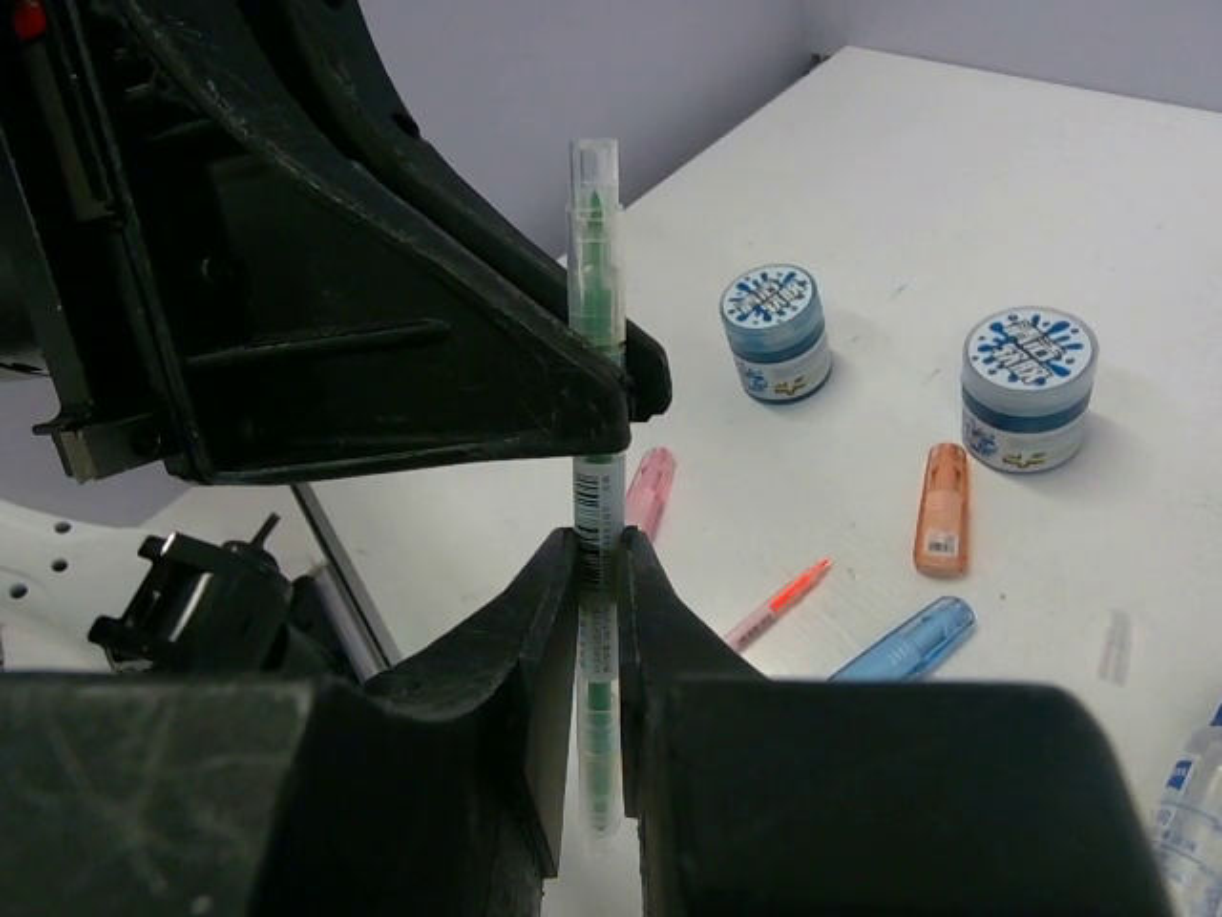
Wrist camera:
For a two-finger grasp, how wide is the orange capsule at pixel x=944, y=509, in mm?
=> 26 mm
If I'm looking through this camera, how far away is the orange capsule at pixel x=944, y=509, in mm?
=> 412 mm
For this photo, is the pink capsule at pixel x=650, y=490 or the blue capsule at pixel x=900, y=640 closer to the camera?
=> The blue capsule
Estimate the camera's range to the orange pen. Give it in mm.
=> 421 mm
